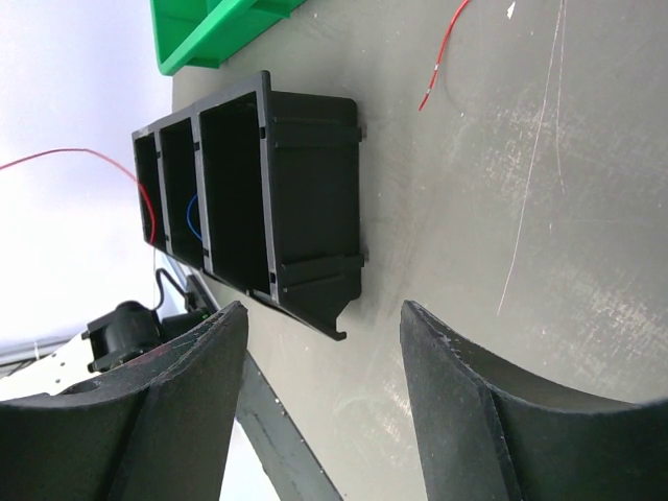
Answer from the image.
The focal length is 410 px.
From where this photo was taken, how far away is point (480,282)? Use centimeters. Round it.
23 cm.
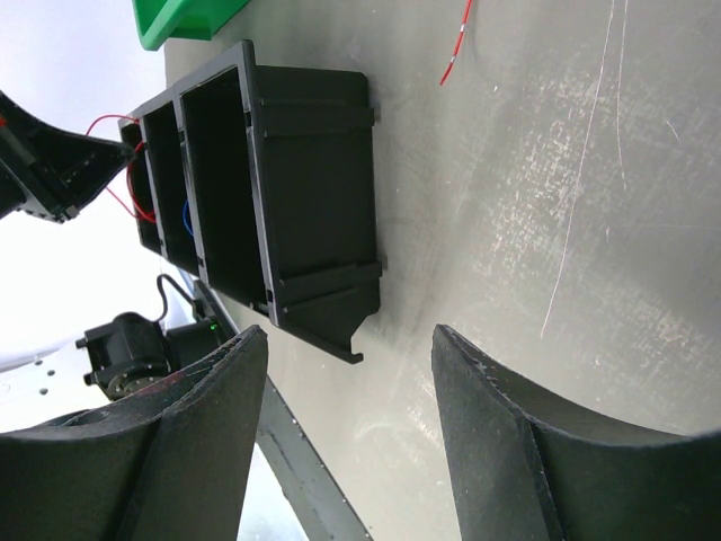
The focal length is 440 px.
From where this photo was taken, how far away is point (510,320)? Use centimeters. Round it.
21 cm.
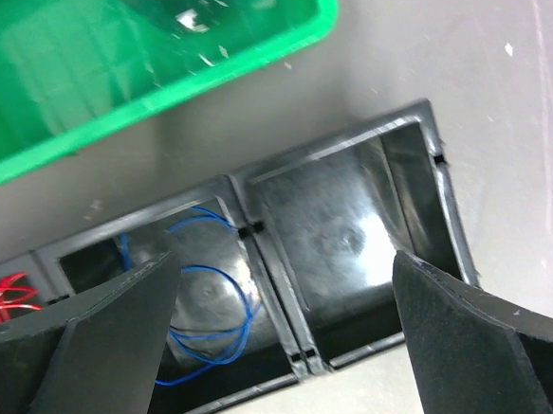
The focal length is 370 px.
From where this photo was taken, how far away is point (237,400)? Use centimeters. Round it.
28 cm.
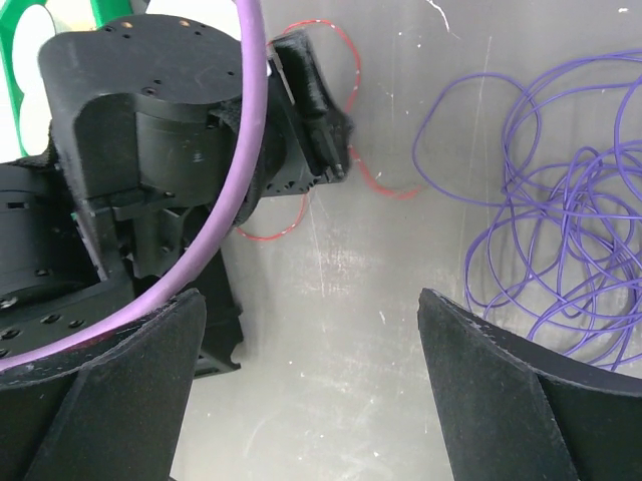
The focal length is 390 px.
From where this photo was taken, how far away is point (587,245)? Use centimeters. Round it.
25 cm.
